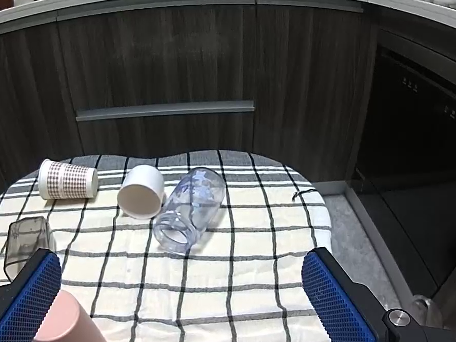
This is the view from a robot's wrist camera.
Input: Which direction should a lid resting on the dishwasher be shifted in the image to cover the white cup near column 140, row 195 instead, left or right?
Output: Left.
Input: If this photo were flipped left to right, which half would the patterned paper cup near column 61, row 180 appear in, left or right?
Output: Right.
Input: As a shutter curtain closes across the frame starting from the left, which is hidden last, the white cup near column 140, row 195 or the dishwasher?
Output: The dishwasher.
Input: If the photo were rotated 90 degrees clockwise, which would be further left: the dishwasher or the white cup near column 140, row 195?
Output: The white cup.
